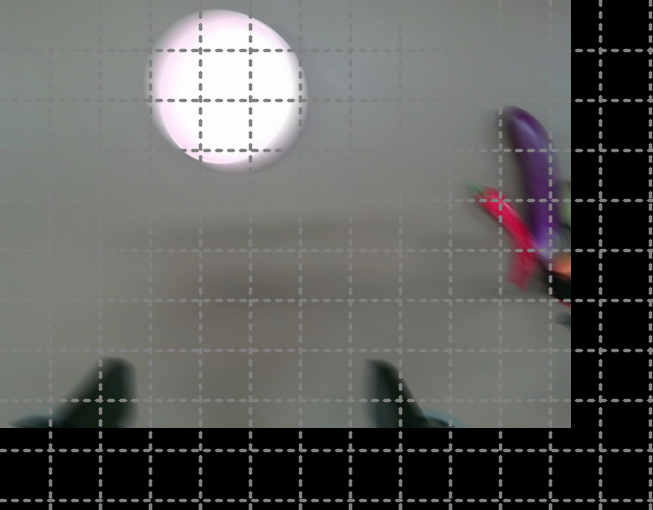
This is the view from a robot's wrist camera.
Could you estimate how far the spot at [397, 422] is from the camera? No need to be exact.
115mm.
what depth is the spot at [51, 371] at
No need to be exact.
631mm.
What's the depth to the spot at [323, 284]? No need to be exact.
615mm.
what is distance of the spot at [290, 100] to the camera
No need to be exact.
549mm.
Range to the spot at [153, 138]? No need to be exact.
569mm.
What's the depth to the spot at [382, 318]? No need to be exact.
627mm.
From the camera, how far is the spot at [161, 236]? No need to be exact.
595mm.
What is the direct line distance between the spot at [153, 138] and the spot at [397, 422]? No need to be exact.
530mm.
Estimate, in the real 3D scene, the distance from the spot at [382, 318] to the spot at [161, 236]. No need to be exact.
358mm.
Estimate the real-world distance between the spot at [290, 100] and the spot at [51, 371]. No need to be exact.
559mm.
